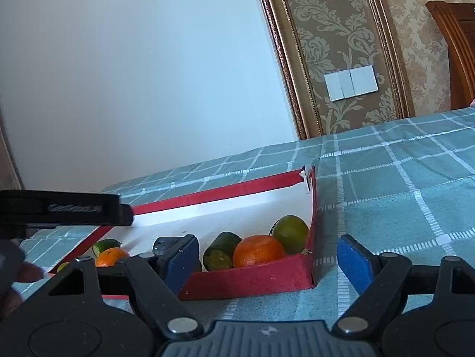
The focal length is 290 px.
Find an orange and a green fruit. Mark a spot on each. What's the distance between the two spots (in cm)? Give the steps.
Orange: at (259, 248), depth ≈ 22.6 cm
Green fruit: at (291, 231), depth ≈ 25.2 cm
Gap across the image ≈ 2.9 cm
Depth gap = 25.2 − 22.6 = 2.6 cm
Straight-line distance = √(gap across the image² + depth gap²) = √(2.9² + 2.6²) = 3.9 cm
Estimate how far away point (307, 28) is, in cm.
83.2
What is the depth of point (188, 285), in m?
0.217
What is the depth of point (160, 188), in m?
0.629
